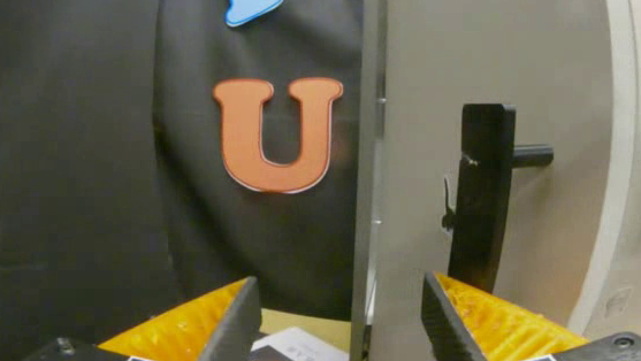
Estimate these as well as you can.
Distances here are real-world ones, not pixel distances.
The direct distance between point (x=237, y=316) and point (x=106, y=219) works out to 29.2 in.
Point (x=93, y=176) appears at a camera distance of 26.7 in.
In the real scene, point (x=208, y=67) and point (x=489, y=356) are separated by 34.1 in, point to point.
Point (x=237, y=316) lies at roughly 4.8 in from the camera.
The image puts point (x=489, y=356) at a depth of 3.4 in.
